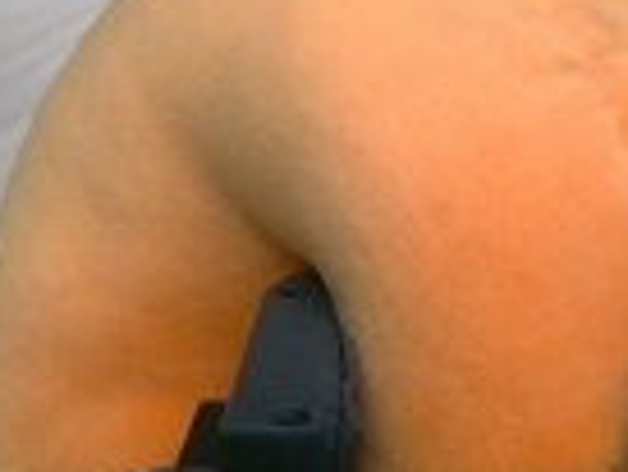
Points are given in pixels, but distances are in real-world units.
How far off is the spot at 300,107 from the spot at 373,139? Reply in plain English.
Answer:
It comes to 0.8 centimetres.
From the camera, how far is the spot at 135,144? Reply in plain English.
Answer:
10.5 centimetres from the camera.
How far would I have to move to get from the spot at 341,171 to the spot at 524,414 in a straight line? Reply in plain English.
Answer:
Close to 2.7 centimetres.
What distance separates the spot at 341,171 from the camera? Reply in plain English.
Answer:
8.8 centimetres or so.
How far off is the spot at 373,139 from whoever took this picture? Reply in plain English.
Answer:
Approximately 8.7 centimetres.
Tell me how far into the scene the spot at 515,350 sits, measured from the camera. Reply in plain English.
Answer:
It's roughly 8.4 centimetres from the lens.
How far is the spot at 515,350 to the spot at 135,144? Reply in plain English.
Answer:
Around 4.5 centimetres.
Need depth of the spot at 524,414 from the camera. Reply in plain English.
Answer:
Around 8.4 centimetres.
